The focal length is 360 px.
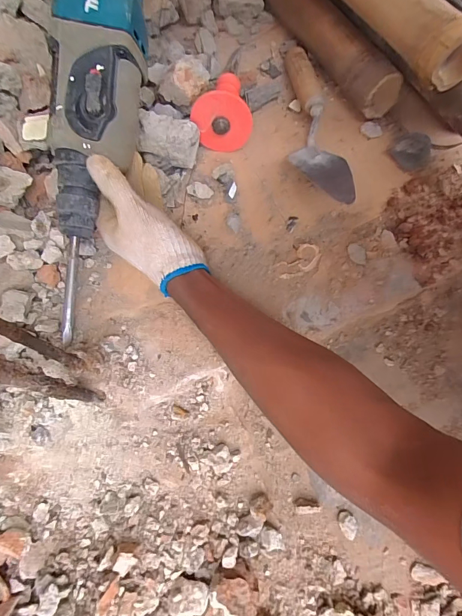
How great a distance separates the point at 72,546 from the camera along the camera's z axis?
1.233 feet

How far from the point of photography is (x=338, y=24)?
1.546 ft

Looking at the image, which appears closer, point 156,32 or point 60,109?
point 60,109

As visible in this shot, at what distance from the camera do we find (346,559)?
0.391 meters

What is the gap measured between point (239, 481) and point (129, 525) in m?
0.122

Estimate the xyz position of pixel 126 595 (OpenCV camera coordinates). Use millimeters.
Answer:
(-97, 265, 336)

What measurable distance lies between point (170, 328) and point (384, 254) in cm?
26.5

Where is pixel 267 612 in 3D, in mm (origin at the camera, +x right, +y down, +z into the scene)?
(36, 294, 352)

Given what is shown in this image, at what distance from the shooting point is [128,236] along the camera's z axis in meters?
0.373

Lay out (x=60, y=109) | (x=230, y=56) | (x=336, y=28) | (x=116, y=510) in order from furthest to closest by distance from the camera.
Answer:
(x=230, y=56), (x=336, y=28), (x=116, y=510), (x=60, y=109)

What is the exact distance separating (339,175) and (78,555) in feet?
1.662

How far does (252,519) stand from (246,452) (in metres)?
0.066

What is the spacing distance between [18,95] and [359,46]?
42.6 centimetres

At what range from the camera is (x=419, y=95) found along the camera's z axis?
0.483 metres

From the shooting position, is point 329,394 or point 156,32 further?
point 156,32

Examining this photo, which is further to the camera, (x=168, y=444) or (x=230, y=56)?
(x=230, y=56)

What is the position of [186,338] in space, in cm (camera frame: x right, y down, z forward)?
(-4.9, 3.3, 40.2)

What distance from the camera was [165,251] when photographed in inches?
14.40

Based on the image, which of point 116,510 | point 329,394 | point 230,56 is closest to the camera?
point 329,394

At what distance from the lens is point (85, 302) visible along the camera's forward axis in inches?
16.48

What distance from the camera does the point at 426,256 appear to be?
16.88 inches

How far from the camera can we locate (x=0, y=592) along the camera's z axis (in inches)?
13.27

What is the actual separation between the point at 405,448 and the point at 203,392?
24.0cm
